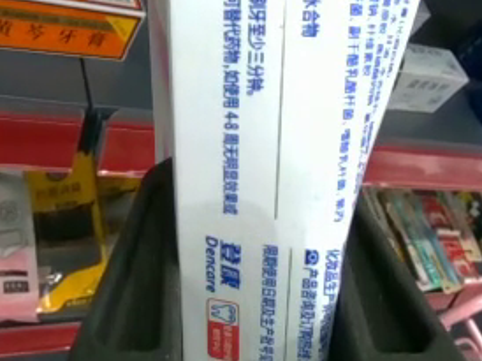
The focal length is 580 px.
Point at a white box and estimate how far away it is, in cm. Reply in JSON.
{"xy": [433, 76], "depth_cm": 51.8}
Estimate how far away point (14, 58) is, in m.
0.370
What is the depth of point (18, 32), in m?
0.363
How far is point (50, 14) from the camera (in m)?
0.359
